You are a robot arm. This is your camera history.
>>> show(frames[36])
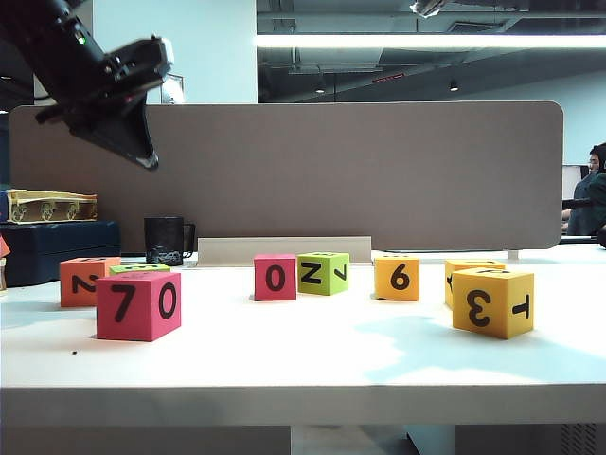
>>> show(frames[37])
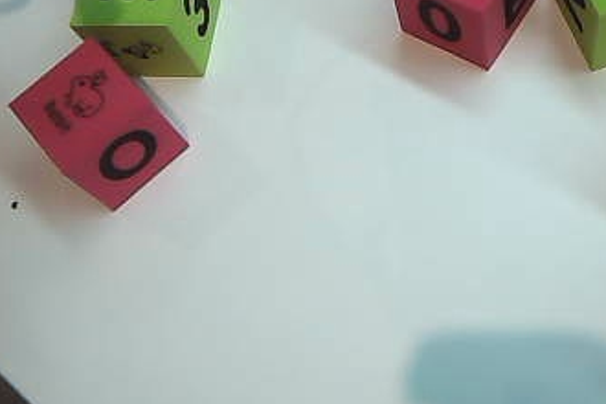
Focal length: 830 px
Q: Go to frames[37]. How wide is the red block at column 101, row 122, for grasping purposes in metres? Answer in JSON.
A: {"result_m": 0.069}
